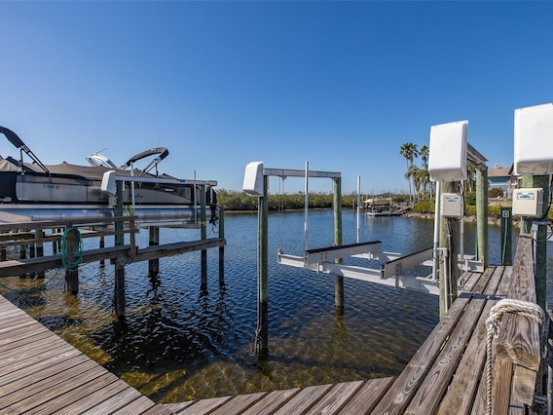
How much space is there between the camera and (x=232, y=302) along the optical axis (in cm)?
1015

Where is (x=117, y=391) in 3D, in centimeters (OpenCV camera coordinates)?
(-121, 140, 237)

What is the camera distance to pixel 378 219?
46.8 meters

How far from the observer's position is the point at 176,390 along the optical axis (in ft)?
18.7

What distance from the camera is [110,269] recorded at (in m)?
14.2

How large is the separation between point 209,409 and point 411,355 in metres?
5.32

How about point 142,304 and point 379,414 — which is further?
point 142,304

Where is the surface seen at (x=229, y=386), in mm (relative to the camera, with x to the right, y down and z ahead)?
(-882, 3359, 5796)

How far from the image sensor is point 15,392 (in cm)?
236

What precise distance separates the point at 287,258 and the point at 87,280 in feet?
31.2

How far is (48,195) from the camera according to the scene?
352 inches

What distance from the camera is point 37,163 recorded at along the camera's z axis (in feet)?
30.2

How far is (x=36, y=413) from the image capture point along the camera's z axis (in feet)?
7.02

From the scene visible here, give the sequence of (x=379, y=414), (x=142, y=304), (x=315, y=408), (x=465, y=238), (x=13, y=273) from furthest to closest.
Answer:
(x=465, y=238)
(x=142, y=304)
(x=13, y=273)
(x=315, y=408)
(x=379, y=414)

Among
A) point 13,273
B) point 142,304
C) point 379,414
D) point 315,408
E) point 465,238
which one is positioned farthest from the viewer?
point 465,238

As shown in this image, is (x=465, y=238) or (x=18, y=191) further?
(x=465, y=238)

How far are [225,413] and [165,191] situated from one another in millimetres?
9652

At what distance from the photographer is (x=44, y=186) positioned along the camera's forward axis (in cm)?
890

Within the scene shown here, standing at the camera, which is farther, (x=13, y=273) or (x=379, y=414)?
(x=13, y=273)

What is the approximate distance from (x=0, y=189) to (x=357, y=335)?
9926mm

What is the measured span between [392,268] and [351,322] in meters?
3.36

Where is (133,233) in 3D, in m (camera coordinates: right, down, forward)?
(-3.70, 0.67, 8.05)

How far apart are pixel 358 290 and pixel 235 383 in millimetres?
6248
